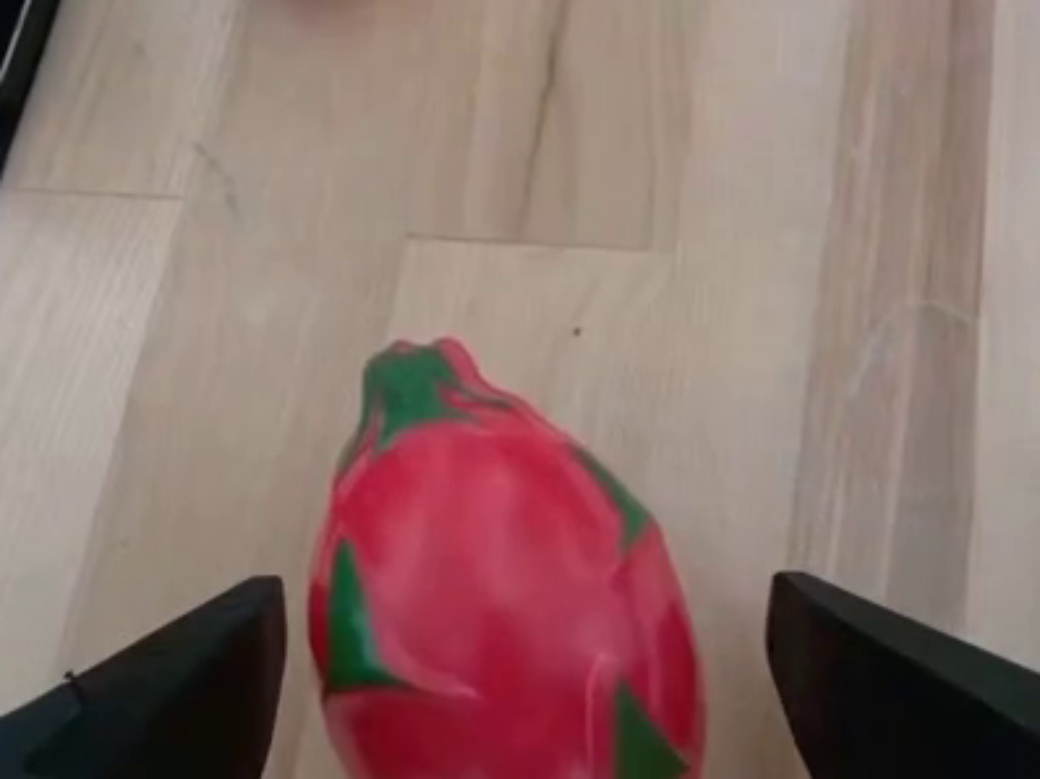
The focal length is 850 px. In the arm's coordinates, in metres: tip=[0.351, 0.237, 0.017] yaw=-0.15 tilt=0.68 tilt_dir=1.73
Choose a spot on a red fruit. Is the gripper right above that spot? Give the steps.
Red fruit: pixel (500, 615)
Spot straight below the gripper: (522, 609)
Error right in the picture ≈ 0.001 m
Error up in the picture ≈ -0.003 m
Picture right, in the arm's axes = (cos(yaw), sin(yaw)) = (cos(-0.15), sin(-0.15)) = (0.989, -0.149)
Picture up, in the arm's axes = (-sin(yaw), cos(yaw)) = (0.149, 0.989)
Move = error right × picture right + error up × picture up = 0.001 × (0.989, -0.149) + (-0.003) × (0.149, 0.989) = (0.001, -0.003) m
Goal = tip + move = (0.351, 0.237) + (0.001, -0.003) = (0.352, 0.234) m
Distance to move = √(0.001² + (-0.003)²) = 0.003 m
Lined up (within 0.02 m)? 0.003 < 0.02, so yes
